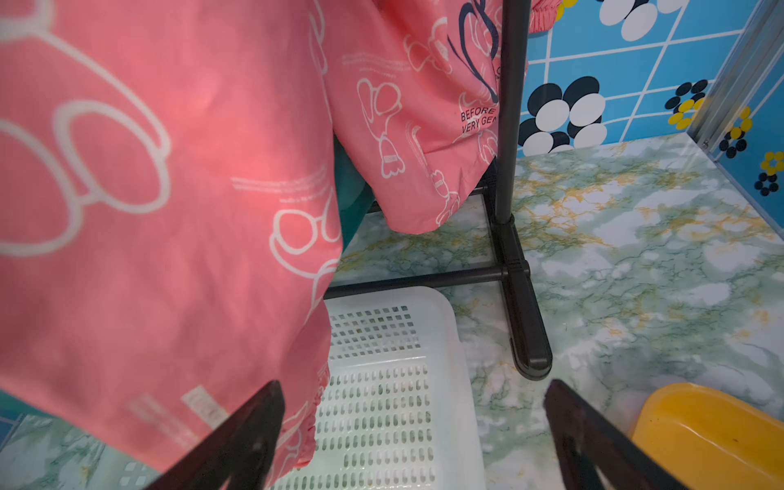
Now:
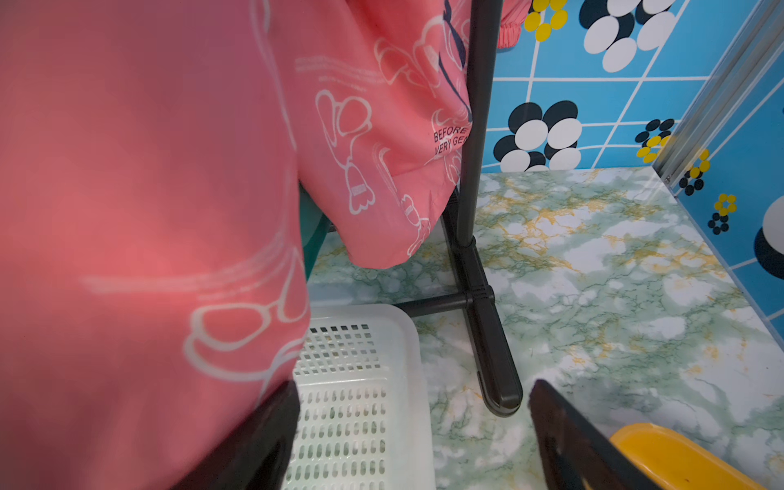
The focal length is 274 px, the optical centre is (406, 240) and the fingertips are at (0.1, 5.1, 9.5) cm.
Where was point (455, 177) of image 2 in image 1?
[490, 157]
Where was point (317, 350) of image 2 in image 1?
[363, 332]
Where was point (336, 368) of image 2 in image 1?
[381, 350]
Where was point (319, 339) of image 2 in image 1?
[364, 322]
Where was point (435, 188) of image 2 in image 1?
[466, 166]
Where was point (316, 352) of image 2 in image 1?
[362, 334]
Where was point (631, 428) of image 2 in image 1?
[668, 388]
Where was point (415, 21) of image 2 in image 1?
[425, 21]
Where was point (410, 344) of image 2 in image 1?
[447, 320]
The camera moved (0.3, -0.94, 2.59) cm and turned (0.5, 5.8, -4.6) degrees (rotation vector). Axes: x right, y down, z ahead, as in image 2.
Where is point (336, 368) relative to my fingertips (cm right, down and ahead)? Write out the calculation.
Same point in image 1: (381, 350)
Lens distortion: small
Without the rotation = (381, 350) rotated by (-0.5, -5.8, 4.6) degrees = (343, 351)
Parallax in y = 351 - 368 = -17 px
Pixels from centre = 351 - 240 = 111 px
Depth = (focal length × move down - pixels from centre × move ahead) / parallax = (274 × (-0.94) - 111 × 2.59) / (-17) = (-257.56 - 287.49) / (-17) = -545.05 / (-17) = 32.1 cm
Right of the camera ≈ -8.3 cm
Down from the camera ≈ 14.1 cm
From the fingertips = (right, down, depth) - fingertips = (-8.3, 14.1, 32.1) - (0.1, 5.1, 9.5) = (-8.4, 9.0, 22.6) cm
Between the fingers? no
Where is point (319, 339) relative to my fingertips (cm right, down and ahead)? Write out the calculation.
Same point in image 1: (364, 322)
Lens distortion: small
Without the rotation = (364, 322) rotated by (-0.5, -5.8, 4.6) degrees = (328, 322)
Parallax in y = 322 - 339 = -17 px
Pixels from centre = 322 - 240 = 82 px
Depth = (focal length × move down - pixels from centre × move ahead) / parallax = (274 × (-0.94) - 82 × 2.59) / (-17) = (-257.56 - 212.38) / (-17) = -469.94 / (-17) = 27.6 cm
Right of the camera ≈ -8.9 cm
Down from the camera ≈ 9.4 cm
From the fingertips = (right, down, depth) - fingertips = (-8.9, 9.4, 27.6) - (0.1, 5.1, 9.5) = (-9.0, 4.3, 18.1) cm
Between the fingers? no
